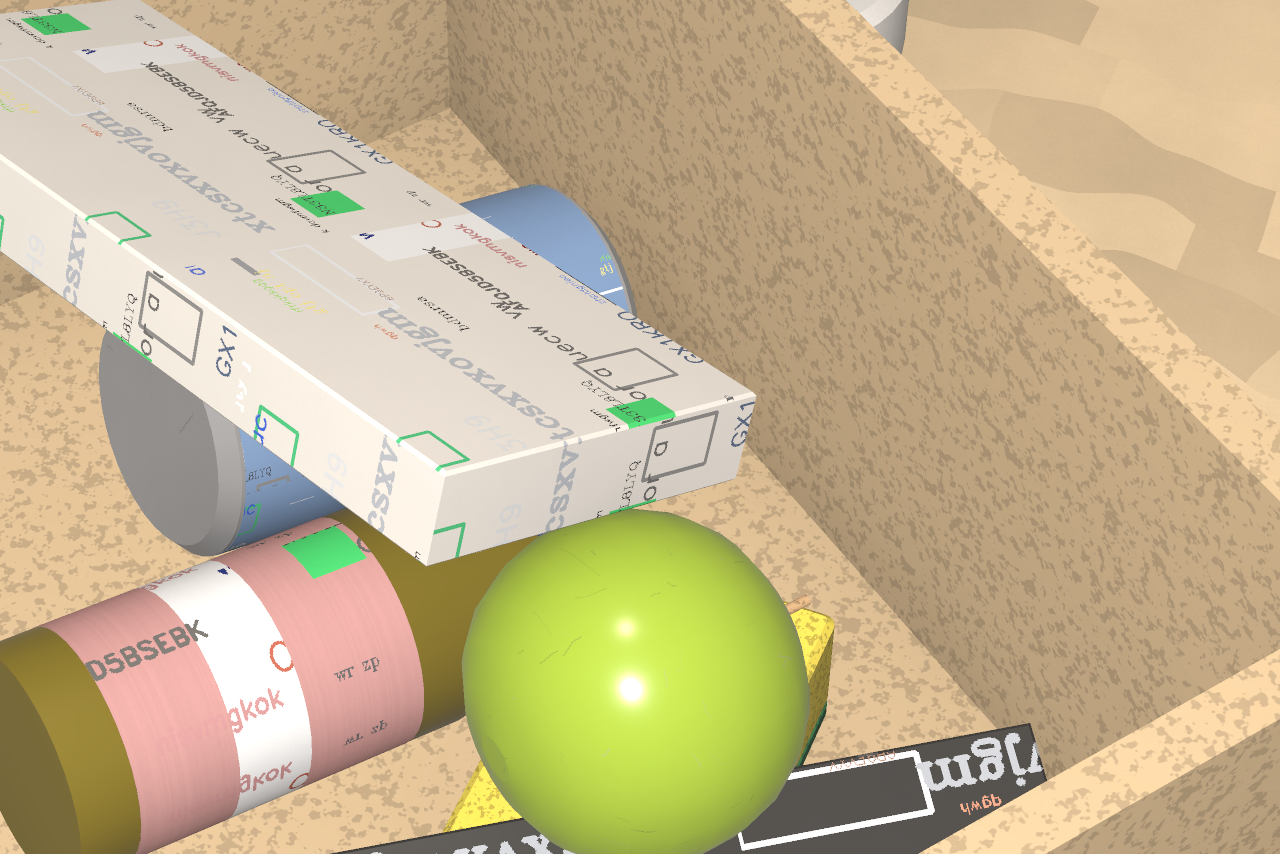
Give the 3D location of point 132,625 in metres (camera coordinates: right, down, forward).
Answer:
(-0.115, 0.045, 0.772)

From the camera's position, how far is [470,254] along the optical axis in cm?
78.1

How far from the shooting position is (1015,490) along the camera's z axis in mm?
814

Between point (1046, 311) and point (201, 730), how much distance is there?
0.696 feet

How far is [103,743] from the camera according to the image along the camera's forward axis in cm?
75.5

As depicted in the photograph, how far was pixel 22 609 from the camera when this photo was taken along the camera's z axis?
0.90 metres

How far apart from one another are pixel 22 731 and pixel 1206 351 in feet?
1.23

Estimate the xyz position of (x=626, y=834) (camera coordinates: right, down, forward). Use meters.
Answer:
(-0.003, 0.085, 0.713)

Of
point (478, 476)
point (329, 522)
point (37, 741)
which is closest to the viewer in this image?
point (478, 476)

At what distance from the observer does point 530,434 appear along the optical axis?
708 millimetres

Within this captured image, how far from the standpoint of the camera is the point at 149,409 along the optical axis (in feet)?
2.67

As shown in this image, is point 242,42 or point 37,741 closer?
point 37,741

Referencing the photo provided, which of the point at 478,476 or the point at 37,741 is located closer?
the point at 478,476

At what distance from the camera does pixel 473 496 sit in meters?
0.69

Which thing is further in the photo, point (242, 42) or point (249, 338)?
point (242, 42)

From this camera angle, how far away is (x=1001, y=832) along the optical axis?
0.66 m

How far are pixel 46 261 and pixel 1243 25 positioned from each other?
0.44 meters

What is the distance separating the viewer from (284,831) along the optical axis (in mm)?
855

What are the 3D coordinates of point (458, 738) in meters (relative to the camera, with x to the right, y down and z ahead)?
(-0.047, 0.080, 0.874)

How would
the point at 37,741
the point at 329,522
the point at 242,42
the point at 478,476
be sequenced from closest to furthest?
the point at 478,476 < the point at 37,741 < the point at 329,522 < the point at 242,42

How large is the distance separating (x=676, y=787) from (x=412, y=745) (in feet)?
0.59

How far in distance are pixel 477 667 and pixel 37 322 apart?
290 millimetres

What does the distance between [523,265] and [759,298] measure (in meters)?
0.12
